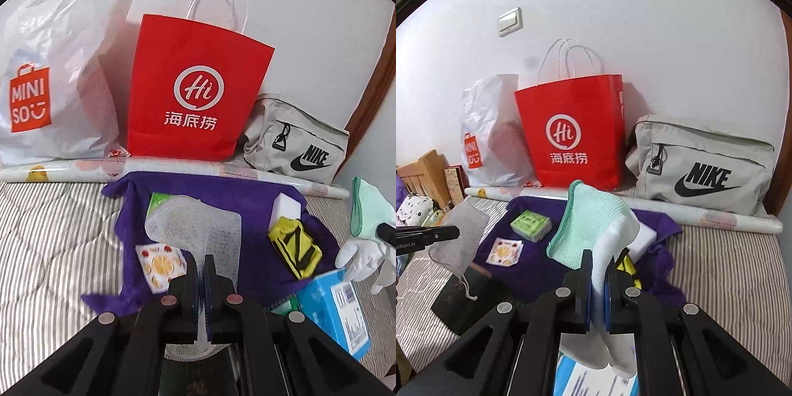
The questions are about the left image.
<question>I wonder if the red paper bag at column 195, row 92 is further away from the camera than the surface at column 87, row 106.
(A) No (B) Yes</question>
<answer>B</answer>
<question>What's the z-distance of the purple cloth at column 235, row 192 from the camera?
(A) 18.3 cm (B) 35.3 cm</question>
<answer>B</answer>
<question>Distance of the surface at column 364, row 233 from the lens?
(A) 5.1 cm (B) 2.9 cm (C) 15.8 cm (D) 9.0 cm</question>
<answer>C</answer>
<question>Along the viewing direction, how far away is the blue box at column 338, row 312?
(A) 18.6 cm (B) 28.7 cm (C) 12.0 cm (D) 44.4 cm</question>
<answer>A</answer>
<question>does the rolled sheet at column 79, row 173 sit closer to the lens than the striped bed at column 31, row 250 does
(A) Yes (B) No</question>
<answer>B</answer>
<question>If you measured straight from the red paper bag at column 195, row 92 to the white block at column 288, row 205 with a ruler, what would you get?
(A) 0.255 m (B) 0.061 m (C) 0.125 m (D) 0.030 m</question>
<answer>A</answer>
